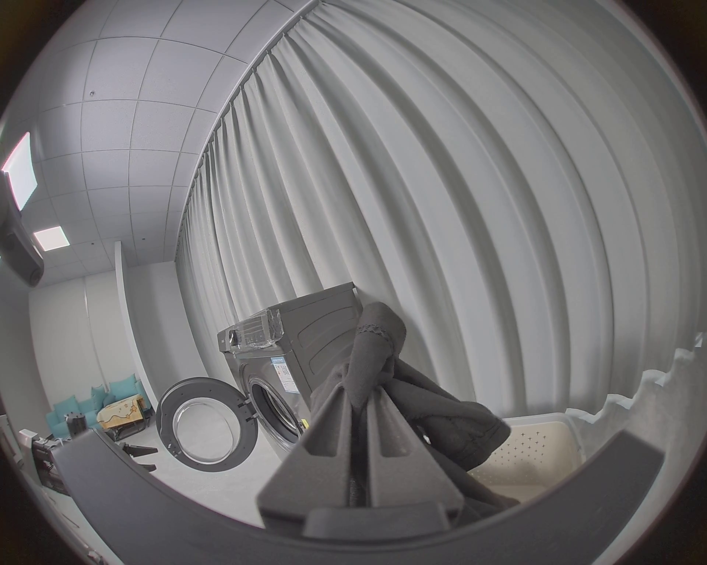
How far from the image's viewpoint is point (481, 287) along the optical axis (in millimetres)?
530

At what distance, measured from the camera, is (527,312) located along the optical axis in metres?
0.474

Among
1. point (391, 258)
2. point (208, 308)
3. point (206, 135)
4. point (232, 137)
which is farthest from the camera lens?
point (208, 308)

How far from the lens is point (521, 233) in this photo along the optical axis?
0.438 metres

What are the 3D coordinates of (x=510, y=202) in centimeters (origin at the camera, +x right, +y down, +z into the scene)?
(45.6, -23.4, 43.7)

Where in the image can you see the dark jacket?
(442, 423)

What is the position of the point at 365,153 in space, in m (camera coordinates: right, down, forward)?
(0.043, -0.511, 0.667)

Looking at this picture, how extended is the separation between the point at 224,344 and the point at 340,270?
63.6 cm

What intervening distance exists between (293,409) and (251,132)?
1.684 metres

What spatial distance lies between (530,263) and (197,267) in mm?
3093

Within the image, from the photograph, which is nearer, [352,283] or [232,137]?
[352,283]

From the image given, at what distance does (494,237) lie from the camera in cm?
50.4

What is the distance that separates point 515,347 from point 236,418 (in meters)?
1.140

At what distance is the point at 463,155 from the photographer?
0.483 meters

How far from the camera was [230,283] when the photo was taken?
1.453 m

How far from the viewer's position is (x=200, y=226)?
6.028 ft

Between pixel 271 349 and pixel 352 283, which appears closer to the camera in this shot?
pixel 271 349

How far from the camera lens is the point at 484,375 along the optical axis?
59.6 cm
